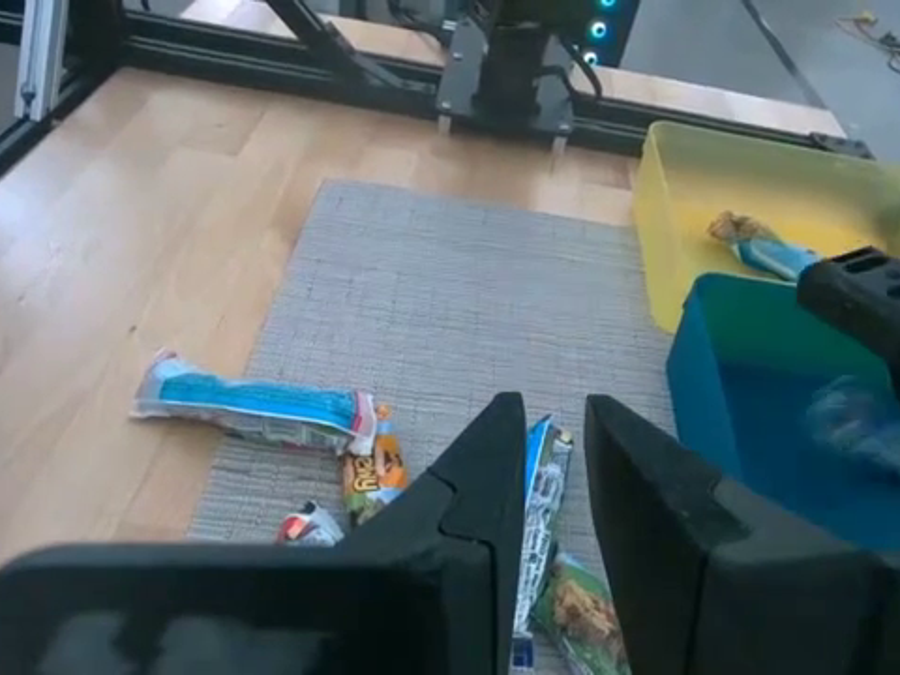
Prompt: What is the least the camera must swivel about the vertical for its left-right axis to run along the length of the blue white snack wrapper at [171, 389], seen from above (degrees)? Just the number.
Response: 12

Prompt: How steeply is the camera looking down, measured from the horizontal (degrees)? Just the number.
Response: 48

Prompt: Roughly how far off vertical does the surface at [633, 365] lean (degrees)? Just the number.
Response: 90

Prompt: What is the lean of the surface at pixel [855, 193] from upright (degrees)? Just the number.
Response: 10

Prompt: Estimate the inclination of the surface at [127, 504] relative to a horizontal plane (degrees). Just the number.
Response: 0

